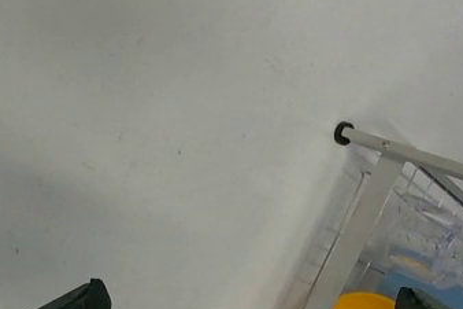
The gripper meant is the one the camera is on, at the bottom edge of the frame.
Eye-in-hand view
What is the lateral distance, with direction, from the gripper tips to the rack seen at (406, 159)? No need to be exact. 13 centimeters to the right, approximately.
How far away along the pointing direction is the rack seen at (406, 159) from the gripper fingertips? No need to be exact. 29 centimeters from the fingertips.
